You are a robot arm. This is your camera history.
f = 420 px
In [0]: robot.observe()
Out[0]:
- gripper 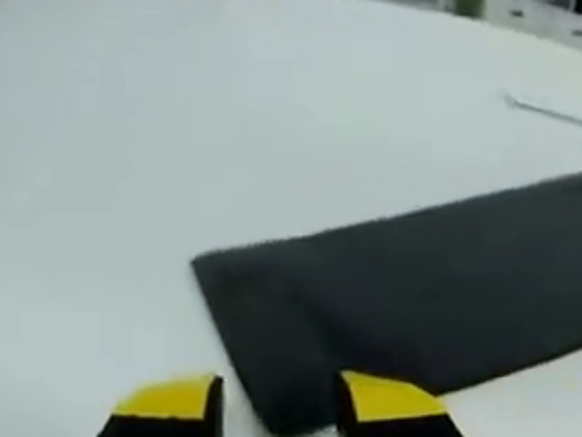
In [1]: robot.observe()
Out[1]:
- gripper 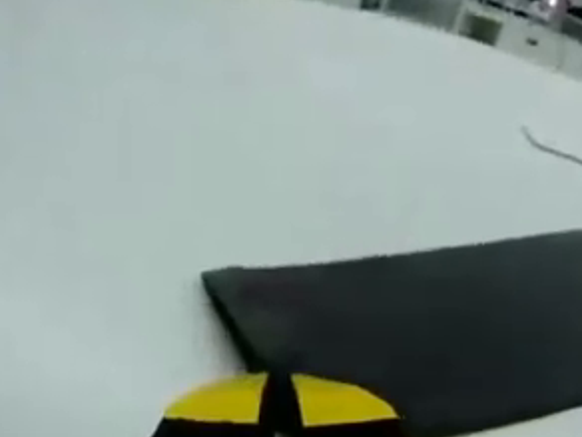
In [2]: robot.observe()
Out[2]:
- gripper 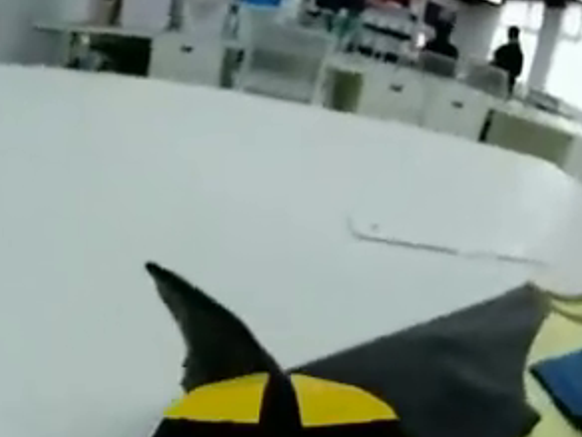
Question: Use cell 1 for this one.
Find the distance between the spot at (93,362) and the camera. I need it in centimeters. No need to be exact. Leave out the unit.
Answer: 14

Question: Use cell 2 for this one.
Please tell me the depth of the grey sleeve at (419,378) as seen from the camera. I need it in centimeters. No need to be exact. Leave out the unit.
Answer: 27

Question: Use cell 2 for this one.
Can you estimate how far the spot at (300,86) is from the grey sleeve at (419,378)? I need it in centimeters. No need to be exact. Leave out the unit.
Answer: 212

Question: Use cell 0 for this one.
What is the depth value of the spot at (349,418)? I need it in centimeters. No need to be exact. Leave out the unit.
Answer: 9

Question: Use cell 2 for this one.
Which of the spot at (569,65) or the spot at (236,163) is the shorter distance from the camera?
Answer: spot at (236,163)

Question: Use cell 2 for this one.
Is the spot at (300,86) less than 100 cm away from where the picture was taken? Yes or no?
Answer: no

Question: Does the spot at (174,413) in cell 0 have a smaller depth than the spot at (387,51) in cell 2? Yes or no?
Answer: yes

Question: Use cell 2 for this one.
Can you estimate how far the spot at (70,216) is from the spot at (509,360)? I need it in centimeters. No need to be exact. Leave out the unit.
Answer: 41

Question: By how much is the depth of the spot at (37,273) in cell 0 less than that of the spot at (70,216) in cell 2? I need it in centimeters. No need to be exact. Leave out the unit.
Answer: 19

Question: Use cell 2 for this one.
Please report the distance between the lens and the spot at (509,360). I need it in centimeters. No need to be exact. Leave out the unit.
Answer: 30

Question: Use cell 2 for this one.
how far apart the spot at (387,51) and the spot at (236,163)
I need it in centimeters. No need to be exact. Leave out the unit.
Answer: 536

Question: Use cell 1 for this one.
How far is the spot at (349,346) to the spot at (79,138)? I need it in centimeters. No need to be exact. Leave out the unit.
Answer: 23

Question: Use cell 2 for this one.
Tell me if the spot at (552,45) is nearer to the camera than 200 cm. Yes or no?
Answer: no

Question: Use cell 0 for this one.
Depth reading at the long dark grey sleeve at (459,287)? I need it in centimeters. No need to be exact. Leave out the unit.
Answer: 18

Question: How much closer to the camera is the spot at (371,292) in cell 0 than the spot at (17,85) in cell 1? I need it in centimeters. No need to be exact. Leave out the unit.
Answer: 16

